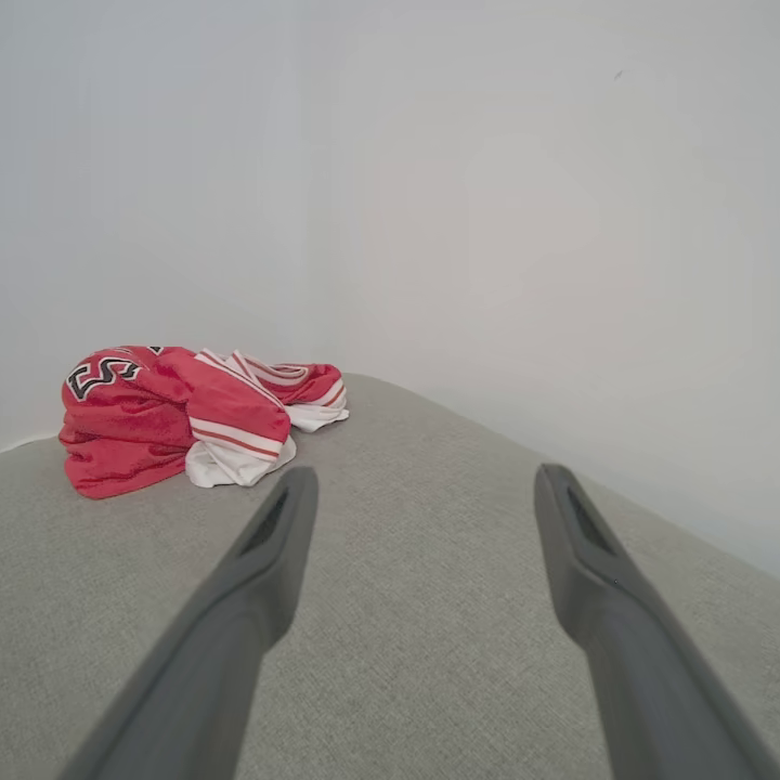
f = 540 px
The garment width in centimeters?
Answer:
~10.9 centimeters
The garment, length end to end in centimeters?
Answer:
~23.8 centimeters
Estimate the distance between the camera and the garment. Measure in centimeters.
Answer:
~43.4 centimeters
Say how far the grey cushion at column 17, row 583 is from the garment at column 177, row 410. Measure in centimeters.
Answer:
~15.7 centimeters
